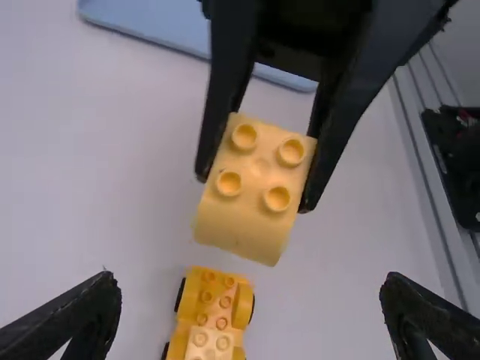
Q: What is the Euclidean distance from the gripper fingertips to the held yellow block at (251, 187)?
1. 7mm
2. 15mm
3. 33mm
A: 3
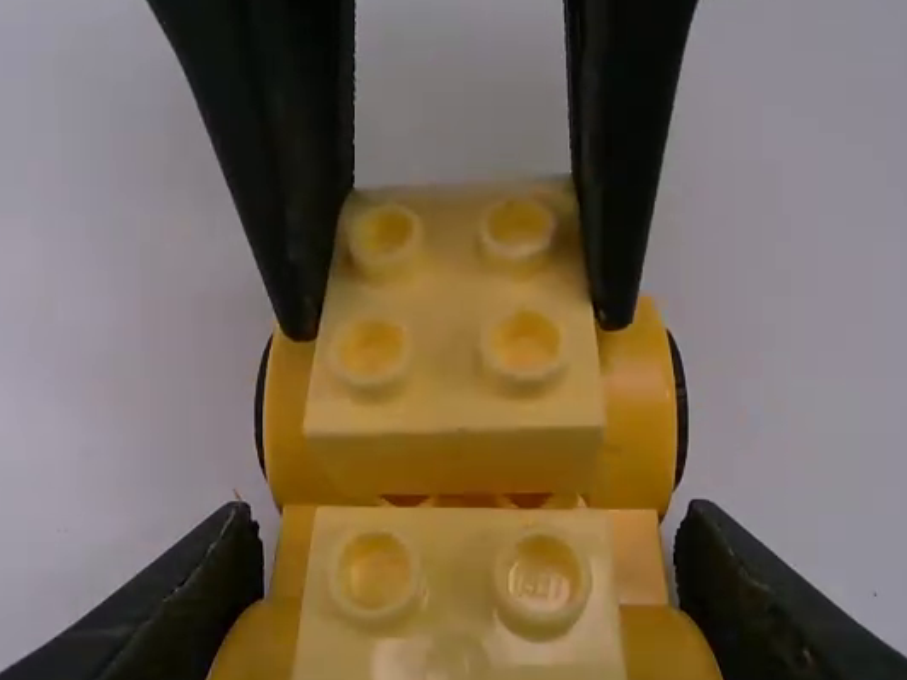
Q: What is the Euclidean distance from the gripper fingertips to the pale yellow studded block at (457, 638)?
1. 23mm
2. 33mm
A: 2
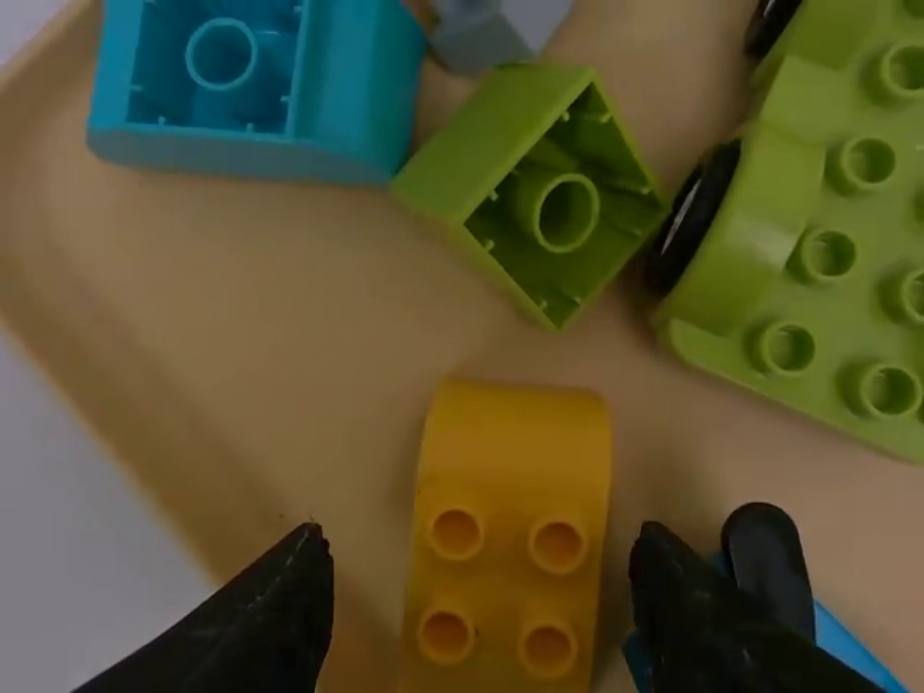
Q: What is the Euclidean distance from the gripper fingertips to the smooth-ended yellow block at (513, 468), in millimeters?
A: 16mm
